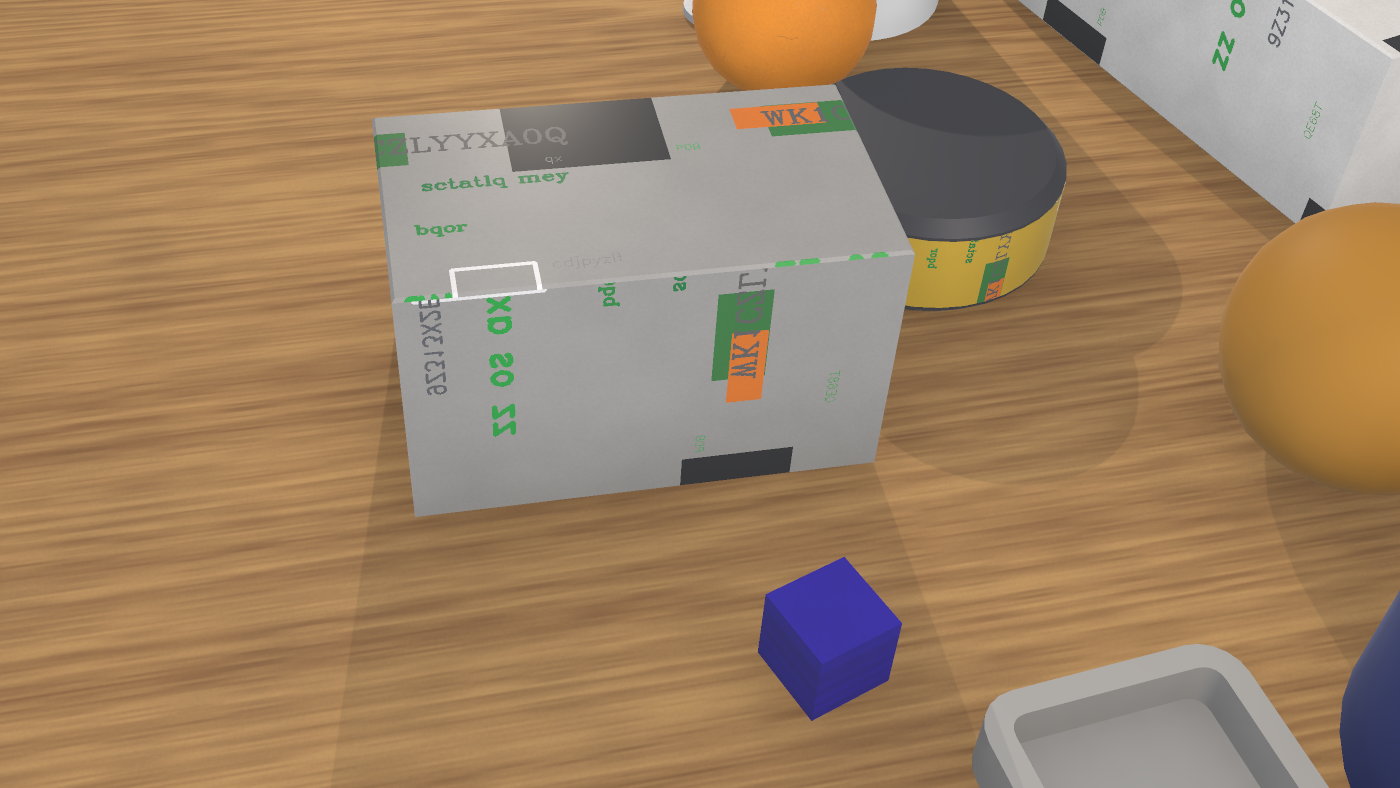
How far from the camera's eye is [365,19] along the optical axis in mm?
567

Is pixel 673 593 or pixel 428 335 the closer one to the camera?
pixel 428 335

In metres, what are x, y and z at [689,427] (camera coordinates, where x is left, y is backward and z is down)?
(0.003, -0.399, 0.009)

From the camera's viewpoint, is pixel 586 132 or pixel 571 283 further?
pixel 586 132

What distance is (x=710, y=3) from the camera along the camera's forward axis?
0.515m

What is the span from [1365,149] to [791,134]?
19.8cm

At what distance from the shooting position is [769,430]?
0.406 metres

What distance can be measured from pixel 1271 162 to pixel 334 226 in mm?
300

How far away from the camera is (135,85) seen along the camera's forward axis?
1.738ft

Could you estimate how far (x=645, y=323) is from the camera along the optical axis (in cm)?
37.0

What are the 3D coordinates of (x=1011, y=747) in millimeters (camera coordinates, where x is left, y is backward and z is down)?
(-68, -345, 78)

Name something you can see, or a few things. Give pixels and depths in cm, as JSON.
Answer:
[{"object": "can", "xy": [960, 180], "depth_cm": 45.9}]

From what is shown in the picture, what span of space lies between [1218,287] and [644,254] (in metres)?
0.211

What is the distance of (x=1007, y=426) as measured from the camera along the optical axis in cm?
43.8

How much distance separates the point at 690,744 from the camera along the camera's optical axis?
359 millimetres

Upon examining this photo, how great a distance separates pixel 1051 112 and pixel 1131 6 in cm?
4.6

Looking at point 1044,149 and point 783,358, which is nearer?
point 783,358

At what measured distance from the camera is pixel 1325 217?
406 mm
